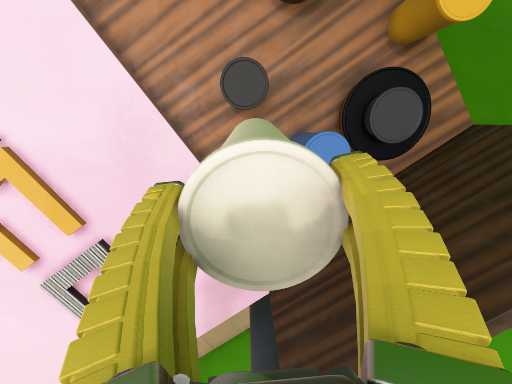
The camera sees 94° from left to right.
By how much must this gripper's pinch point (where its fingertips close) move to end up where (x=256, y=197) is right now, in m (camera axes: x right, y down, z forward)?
(-0.003, -0.003, -0.026)

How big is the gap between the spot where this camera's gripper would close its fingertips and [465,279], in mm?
401

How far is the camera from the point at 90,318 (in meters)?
0.07

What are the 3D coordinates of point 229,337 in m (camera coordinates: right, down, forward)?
(-0.197, 1.082, 1.782)

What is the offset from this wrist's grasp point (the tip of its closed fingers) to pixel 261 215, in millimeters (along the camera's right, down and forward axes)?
(0, 6, -22)

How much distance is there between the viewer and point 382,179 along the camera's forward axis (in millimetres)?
104

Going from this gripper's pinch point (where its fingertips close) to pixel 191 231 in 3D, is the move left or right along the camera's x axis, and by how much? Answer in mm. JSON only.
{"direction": "left", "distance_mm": 37}

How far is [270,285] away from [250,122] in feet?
0.55

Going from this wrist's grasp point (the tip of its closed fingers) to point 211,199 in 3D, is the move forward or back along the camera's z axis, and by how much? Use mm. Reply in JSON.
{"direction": "back", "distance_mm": 26}

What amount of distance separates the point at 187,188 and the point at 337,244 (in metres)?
0.09

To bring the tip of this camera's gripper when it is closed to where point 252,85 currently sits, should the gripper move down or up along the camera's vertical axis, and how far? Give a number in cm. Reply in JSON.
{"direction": "up", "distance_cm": 21.3}

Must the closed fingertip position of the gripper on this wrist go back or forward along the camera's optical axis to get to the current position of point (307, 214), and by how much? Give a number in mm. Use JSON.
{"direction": "back", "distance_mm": 21}

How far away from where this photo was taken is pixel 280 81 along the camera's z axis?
621mm

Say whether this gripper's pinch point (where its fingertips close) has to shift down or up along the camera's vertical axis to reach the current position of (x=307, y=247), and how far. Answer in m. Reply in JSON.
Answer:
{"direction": "down", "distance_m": 0.025}

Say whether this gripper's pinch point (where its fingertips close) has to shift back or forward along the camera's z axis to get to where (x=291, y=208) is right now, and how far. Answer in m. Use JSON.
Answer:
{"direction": "back", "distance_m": 0.023}

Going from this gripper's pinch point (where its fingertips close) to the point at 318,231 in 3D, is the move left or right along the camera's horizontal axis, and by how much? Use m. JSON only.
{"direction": "right", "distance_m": 0.031}

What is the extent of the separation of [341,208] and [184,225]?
0.08 meters

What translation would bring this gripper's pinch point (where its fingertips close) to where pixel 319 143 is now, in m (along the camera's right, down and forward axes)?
(0.117, -0.098, 0.307)

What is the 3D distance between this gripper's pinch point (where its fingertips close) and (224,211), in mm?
30

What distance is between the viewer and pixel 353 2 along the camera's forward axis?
0.58 m
